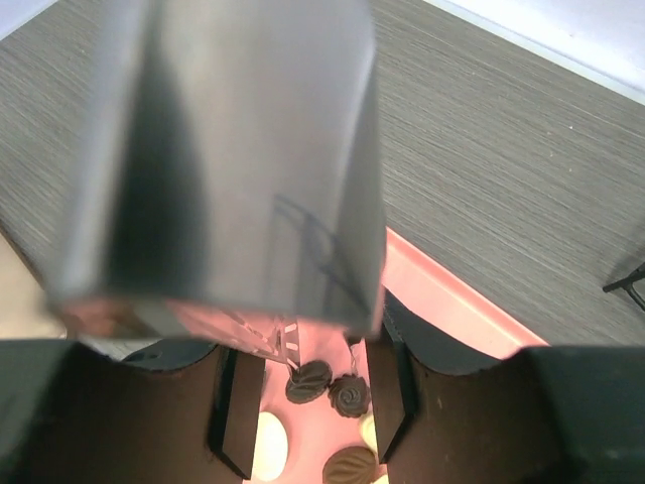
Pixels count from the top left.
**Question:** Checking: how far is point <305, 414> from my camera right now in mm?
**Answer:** 271 mm

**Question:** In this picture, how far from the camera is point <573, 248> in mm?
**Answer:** 322 mm

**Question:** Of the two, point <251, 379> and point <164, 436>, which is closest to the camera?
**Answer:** Point <164, 436>

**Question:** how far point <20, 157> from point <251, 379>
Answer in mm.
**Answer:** 374 mm

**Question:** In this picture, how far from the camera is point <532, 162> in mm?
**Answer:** 353 mm

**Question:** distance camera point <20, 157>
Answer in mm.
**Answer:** 355 mm

